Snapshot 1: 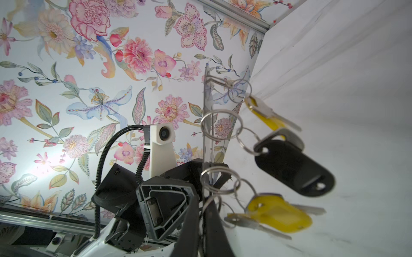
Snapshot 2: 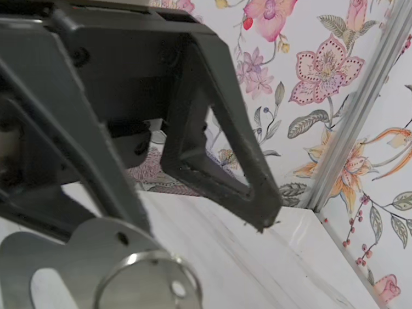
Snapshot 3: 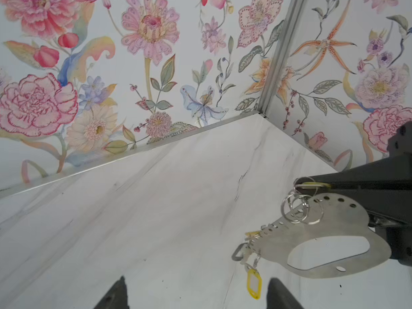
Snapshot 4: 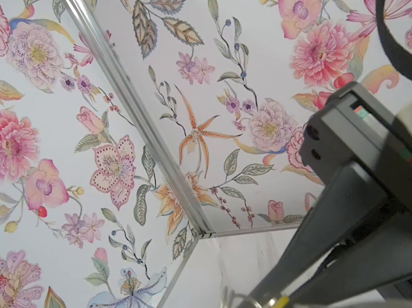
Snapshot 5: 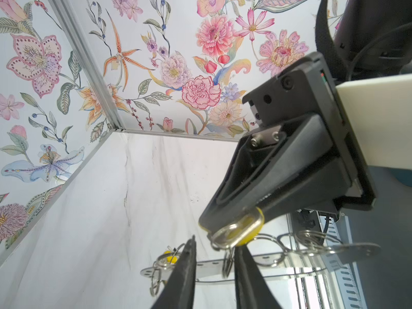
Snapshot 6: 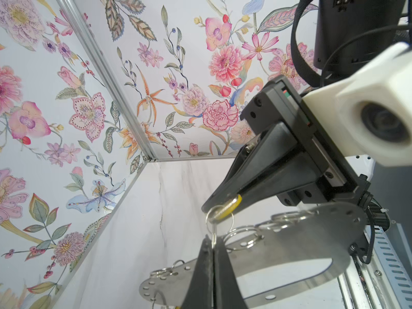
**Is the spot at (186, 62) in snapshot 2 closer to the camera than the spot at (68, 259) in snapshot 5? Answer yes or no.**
Yes

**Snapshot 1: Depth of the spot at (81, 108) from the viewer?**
59.4 cm

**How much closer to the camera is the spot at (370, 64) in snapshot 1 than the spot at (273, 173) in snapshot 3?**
44.4 cm

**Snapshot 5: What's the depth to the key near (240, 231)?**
7.8 cm

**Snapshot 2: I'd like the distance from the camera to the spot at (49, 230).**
12.8 cm

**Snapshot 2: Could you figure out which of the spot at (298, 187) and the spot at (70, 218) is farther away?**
The spot at (298, 187)

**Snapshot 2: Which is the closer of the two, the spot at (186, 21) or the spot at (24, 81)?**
The spot at (24, 81)

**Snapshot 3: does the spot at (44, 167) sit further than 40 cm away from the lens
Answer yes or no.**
Yes

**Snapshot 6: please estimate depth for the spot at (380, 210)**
43.4 cm

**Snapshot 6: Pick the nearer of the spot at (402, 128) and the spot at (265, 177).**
The spot at (402, 128)

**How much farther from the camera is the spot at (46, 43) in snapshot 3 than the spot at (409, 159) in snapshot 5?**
35.5 cm

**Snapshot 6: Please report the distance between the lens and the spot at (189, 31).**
56.0 cm

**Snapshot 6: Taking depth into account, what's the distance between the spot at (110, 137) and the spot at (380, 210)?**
93.7 cm

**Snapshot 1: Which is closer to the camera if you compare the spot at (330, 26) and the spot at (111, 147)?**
The spot at (330, 26)

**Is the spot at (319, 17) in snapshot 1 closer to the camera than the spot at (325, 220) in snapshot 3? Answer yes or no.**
No

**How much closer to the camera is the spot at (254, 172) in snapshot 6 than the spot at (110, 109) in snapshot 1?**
49.4 cm

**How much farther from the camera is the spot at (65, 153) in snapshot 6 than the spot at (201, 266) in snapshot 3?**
15.7 cm

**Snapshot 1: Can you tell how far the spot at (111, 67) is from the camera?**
59.3 cm

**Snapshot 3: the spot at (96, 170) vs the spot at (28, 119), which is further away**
The spot at (96, 170)

